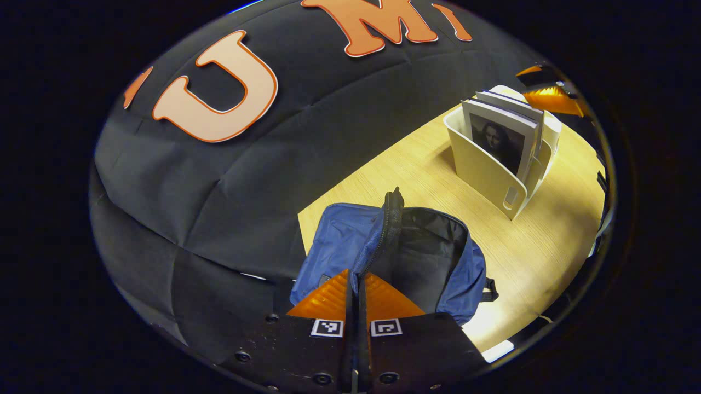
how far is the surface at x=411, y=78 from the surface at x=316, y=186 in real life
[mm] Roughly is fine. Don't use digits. five hundred forty millimetres
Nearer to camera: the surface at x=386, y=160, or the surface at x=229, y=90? the surface at x=229, y=90
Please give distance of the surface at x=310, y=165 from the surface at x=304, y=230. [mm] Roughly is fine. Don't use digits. two hundred eighty-three millimetres
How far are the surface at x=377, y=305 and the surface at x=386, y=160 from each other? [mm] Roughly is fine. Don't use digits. five hundred seventy-seven millimetres
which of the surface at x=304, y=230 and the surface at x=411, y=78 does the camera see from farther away the surface at x=304, y=230
